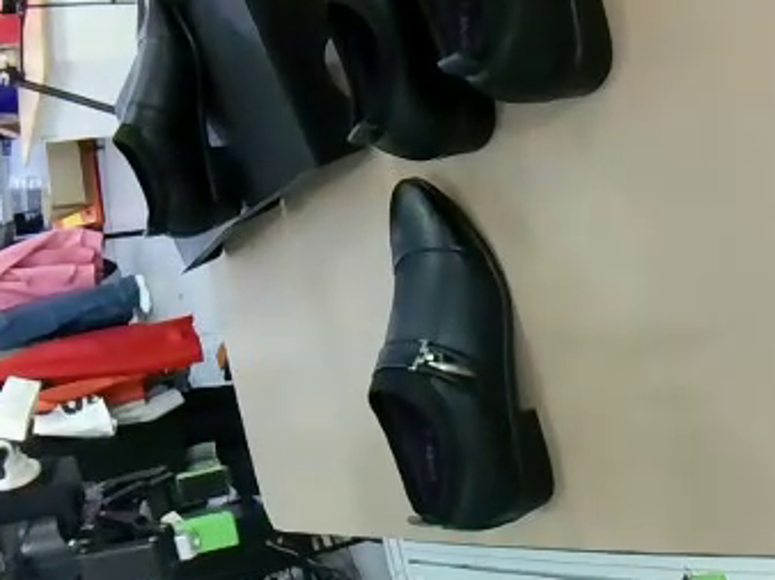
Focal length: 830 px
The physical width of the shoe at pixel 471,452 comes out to 0.101 m.
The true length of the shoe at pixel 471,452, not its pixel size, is 0.270 m.
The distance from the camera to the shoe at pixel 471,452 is 0.564 m.
